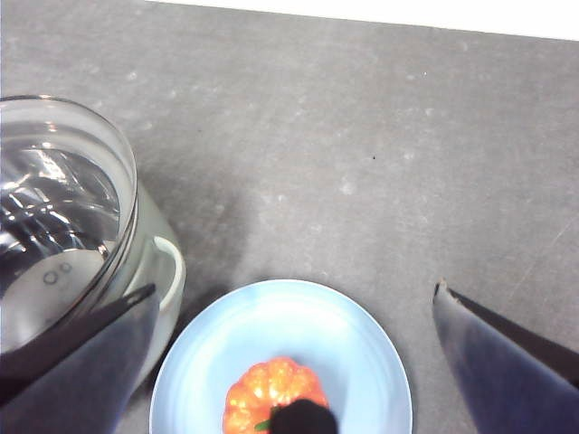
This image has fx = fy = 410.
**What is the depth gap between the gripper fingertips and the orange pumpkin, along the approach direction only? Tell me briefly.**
0.108 meters ahead.

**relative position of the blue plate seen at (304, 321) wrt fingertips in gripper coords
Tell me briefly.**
Roughly 0.007 meters right, 0.145 meters down and 0.187 meters forward.

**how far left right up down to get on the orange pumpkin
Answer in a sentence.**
The offset is 0.015 meters left and 0.140 meters down.

